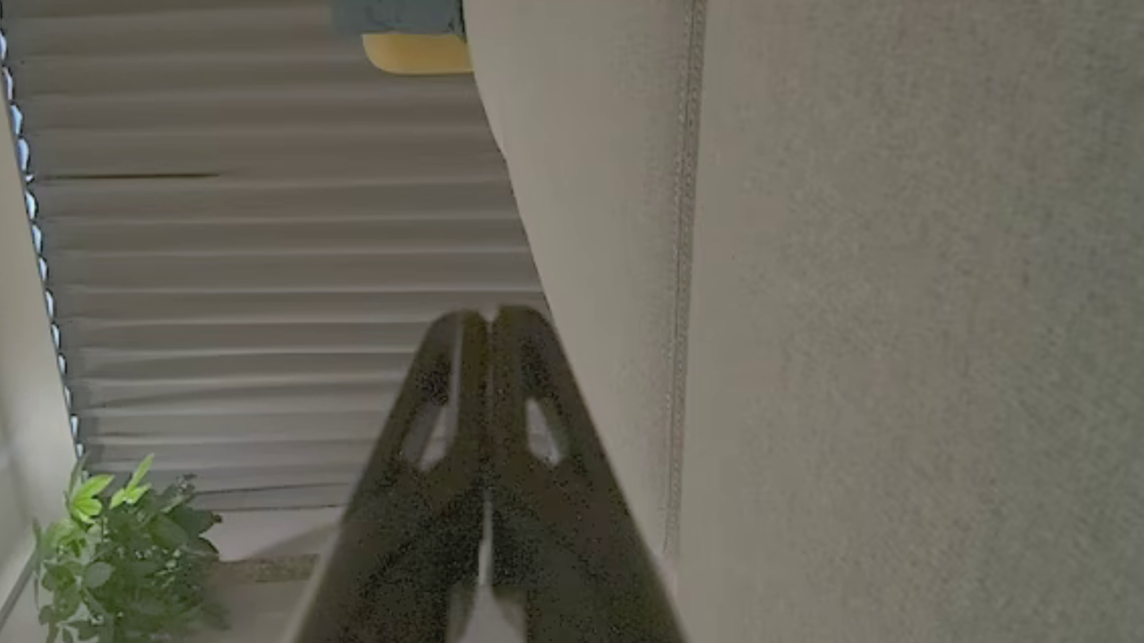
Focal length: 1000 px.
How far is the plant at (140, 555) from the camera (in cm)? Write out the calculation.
True size ≈ 66.2 cm
Endpoints: (49, 633), (198, 507)
Apparent size = √((198 − 49)² + (633 − 507)²) = 195 px
Distance from the camera = focal length × true size / apparent size = 1000 × 66.2 / 195 = 339.5 cm
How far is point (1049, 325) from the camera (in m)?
0.179
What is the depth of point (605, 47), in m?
0.731
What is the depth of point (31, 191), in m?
3.908
